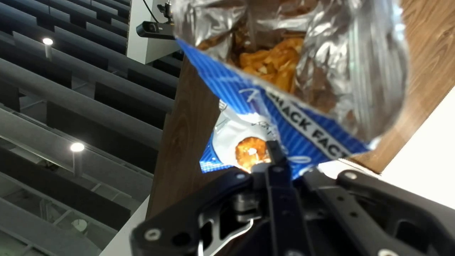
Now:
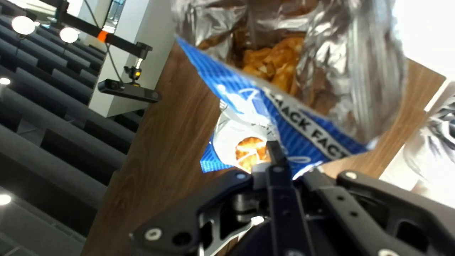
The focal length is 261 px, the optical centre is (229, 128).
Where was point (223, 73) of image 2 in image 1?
moved
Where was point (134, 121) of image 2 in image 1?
[172, 65]
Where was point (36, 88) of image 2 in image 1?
[76, 44]
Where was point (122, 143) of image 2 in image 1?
[165, 88]
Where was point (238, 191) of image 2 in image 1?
on the gripper
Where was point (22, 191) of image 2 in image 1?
[90, 139]
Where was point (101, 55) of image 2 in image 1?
[126, 0]
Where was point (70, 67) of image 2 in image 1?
[100, 18]
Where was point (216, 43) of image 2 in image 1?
moved
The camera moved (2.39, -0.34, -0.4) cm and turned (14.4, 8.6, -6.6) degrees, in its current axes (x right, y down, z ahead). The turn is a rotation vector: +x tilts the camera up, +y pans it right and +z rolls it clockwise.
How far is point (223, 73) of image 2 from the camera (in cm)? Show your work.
In image 1: it moved, so can't triangulate
Estimated depth ≈ 12.9 cm
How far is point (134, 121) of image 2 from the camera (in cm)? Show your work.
In image 1: (172, 65)
Lens distortion: small
Corrected for the turn = (172, 65) rotated by (-14.4, -8.6, 6.6) degrees = (136, 122)
Parallax in x = 136 - 134 = 2 px, too small to triangulate
Estimated depth ≈ 425.9 cm
